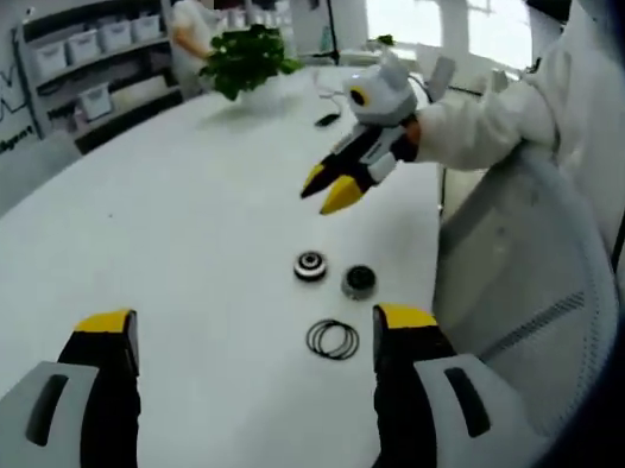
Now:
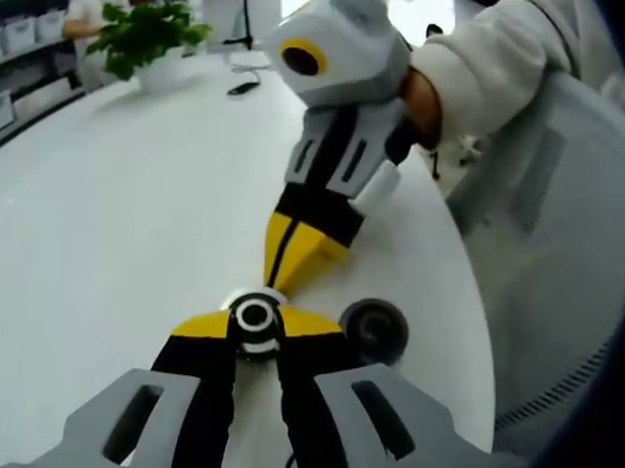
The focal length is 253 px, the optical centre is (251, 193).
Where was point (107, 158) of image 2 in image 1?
[227, 169]
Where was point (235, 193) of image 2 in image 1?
[312, 204]
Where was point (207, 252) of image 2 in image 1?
[292, 234]
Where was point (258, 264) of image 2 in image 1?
[317, 243]
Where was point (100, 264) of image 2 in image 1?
[232, 234]
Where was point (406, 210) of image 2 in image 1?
[408, 228]
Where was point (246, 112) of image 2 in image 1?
[326, 144]
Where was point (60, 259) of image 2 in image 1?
[203, 230]
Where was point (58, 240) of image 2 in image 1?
[200, 219]
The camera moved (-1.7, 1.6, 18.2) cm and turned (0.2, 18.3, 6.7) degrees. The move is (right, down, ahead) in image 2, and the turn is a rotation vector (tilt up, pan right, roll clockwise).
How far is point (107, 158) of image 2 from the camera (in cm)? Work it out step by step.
Match in image 1: (227, 169)
Lens distortion: too large to triangulate
Estimated depth ≈ 33.5 cm
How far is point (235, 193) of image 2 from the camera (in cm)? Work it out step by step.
Match in image 1: (312, 204)
Lens distortion: small
With the camera's turn undone = (312, 204) rotated by (-0.2, -18.3, -6.7) degrees = (231, 202)
Shift in y = 202 − 193 = 9 px, too small to triangulate
Estimated depth ≈ 24.2 cm
